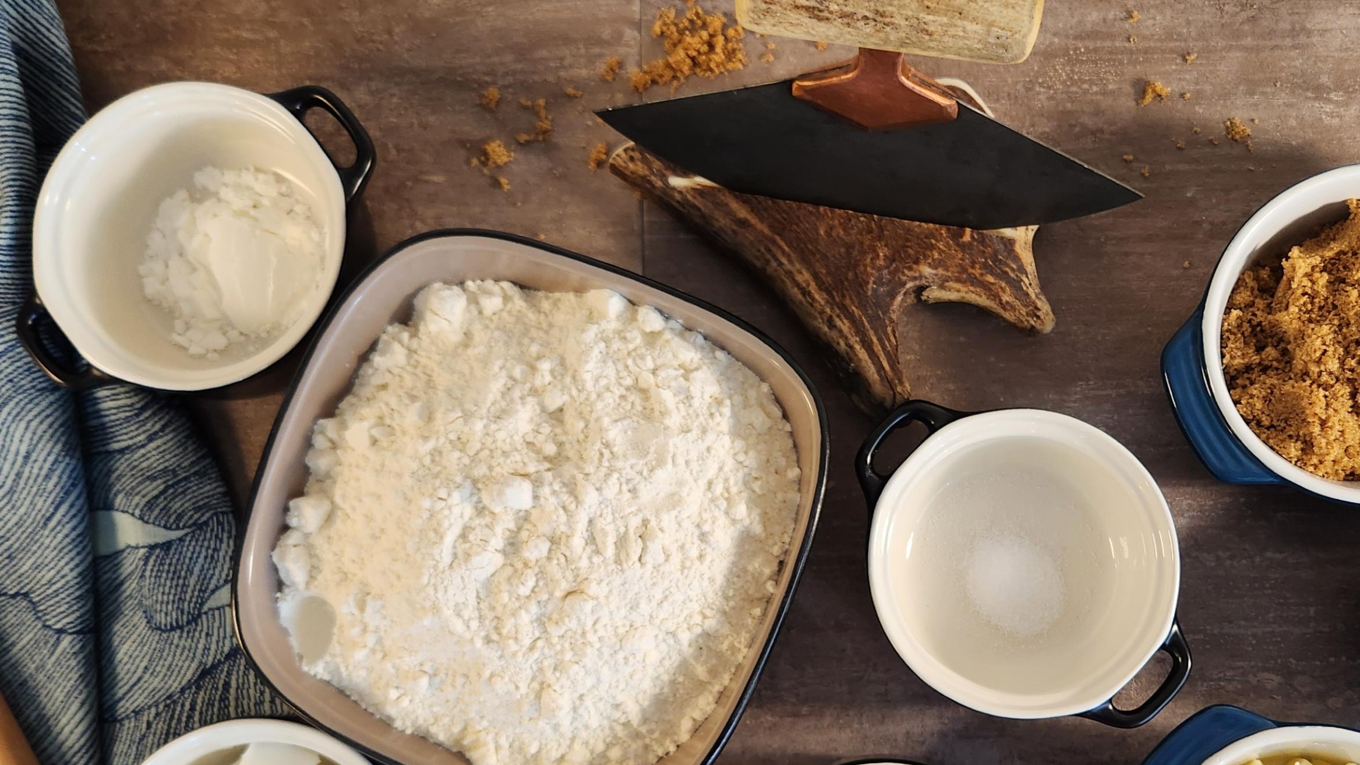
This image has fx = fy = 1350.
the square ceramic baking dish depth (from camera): 43.1 cm.
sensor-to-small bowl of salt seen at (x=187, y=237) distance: 44.0 cm.
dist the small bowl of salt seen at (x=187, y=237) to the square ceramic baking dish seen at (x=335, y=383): 7.1 cm.
